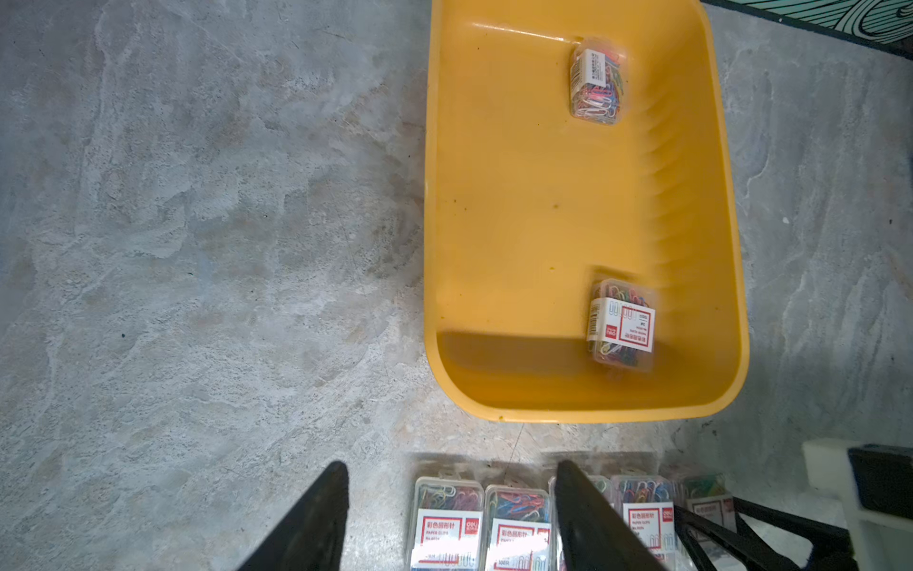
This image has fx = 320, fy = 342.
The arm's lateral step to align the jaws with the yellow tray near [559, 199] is 11 centimetres right.
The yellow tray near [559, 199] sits 31 centimetres from the camera.
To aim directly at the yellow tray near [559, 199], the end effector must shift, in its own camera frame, up.
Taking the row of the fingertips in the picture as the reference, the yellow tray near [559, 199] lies above it.
